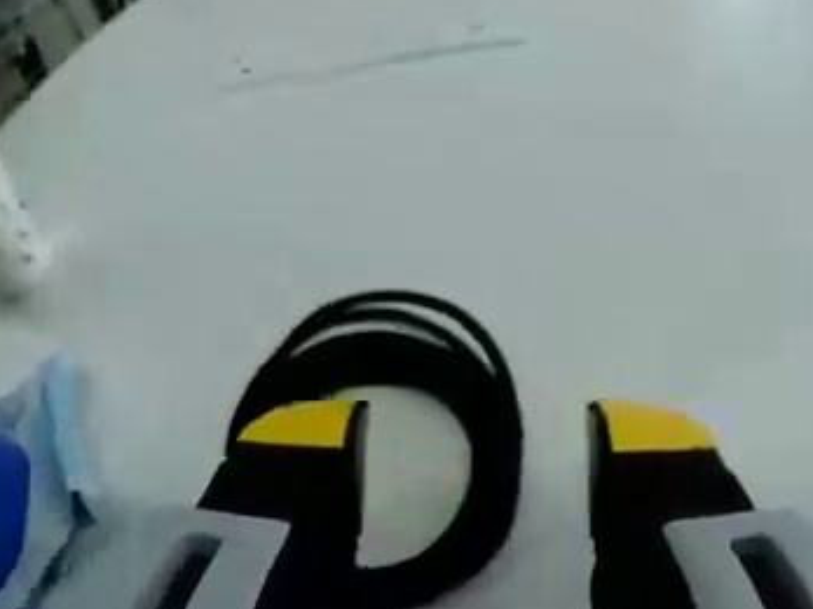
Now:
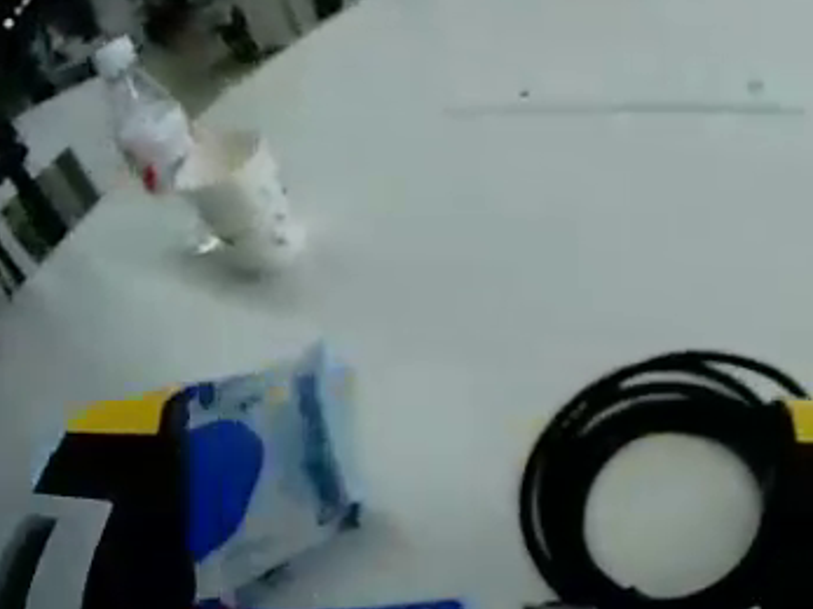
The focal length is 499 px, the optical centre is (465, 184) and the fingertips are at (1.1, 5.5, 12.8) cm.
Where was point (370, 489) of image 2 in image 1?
[108, 482]
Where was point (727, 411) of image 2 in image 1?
[424, 356]
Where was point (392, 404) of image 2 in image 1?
[120, 400]
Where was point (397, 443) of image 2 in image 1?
[132, 436]
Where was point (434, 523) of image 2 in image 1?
[158, 504]
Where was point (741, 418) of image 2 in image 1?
[441, 364]
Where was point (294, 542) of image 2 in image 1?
[49, 546]
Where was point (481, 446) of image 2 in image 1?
[204, 422]
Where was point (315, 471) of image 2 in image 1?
[54, 477]
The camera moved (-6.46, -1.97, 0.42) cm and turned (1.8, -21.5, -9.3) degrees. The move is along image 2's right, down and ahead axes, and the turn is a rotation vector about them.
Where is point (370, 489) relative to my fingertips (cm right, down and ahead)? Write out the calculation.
Match in image 1: (108, 482)
Lens distortion: too large to triangulate
Depth by eye ≈ 17.7 cm
Right of the camera ≈ -4.0 cm
Down from the camera ≈ 12.7 cm
Offset = (right, down, depth) - fingertips = (-4.0, 12.7, 17.7) - (1.1, 5.5, 12.8) = (-5.1, 7.2, 4.9) cm
Between the fingers? no
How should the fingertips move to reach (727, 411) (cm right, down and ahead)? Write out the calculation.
Match in image 1: (424, 356)
Lens distortion: too large to triangulate
Depth by eye ≈ 15.9 cm
Right of the camera ≈ 10.1 cm
Down from the camera ≈ 8.8 cm
Offset = (right, down, depth) - fingertips = (10.1, 8.8, 15.9) - (1.1, 5.5, 12.8) = (9.0, 3.3, 3.1) cm
Between the fingers? no
